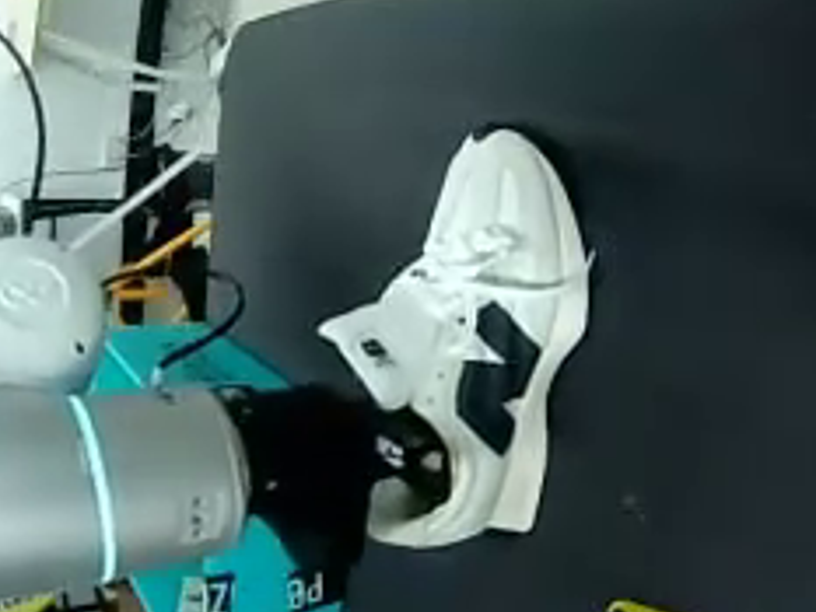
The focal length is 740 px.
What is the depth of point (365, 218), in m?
0.67
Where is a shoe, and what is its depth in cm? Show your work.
Pixel: (467, 340)
Endpoints: (395, 545), (504, 132)
Apparent span = sqrt((504 - 395)^2 + (545 - 132)^2) = 427 px
Real span ≈ 28.5 cm
Depth = focal length * real span / apparent span = 740 * 28.5 / 427 = 49.4 cm
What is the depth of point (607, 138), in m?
0.43
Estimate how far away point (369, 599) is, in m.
0.70
